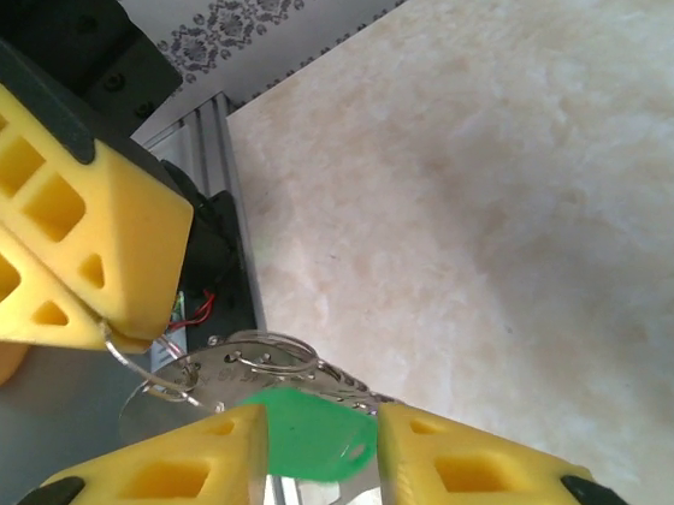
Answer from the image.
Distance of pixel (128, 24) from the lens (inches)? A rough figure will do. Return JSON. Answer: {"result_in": 5}
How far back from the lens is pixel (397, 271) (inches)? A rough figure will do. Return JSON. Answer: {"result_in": 15}
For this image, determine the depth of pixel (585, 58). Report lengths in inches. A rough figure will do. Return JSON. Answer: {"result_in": 16}
